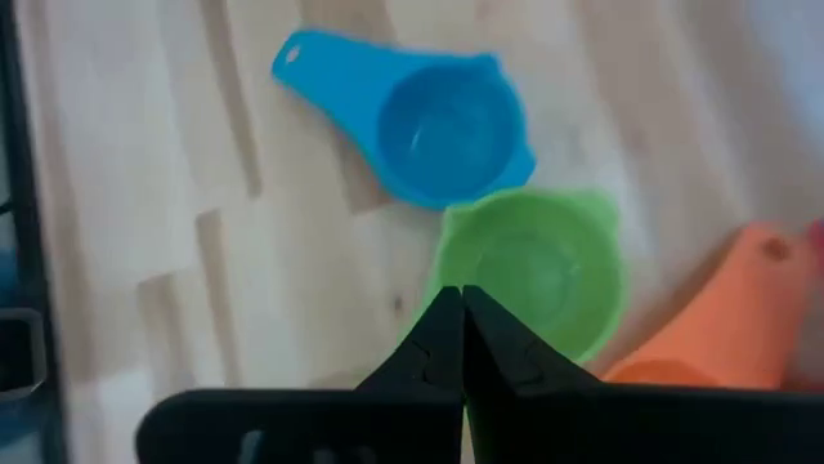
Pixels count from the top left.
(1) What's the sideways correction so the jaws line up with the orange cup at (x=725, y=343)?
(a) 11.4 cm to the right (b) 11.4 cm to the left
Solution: a
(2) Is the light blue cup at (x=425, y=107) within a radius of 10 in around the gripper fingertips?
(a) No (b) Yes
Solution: b
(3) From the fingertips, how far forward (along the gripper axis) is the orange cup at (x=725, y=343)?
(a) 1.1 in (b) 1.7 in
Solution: b
